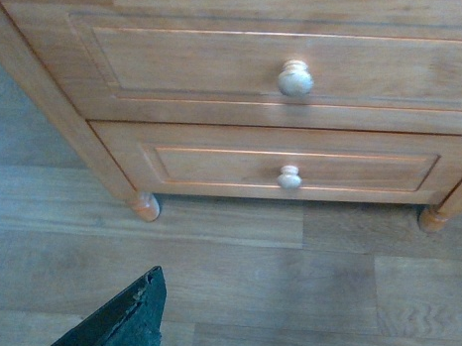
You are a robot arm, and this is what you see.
Check whether the drawer at (198, 64) lies right of the TCP. Answer: No
how far till the fingertips are even with the drawer at (198, 64)
Roughly is fine. Tell me briefly. Answer: 0.22 m in the pointing direction.
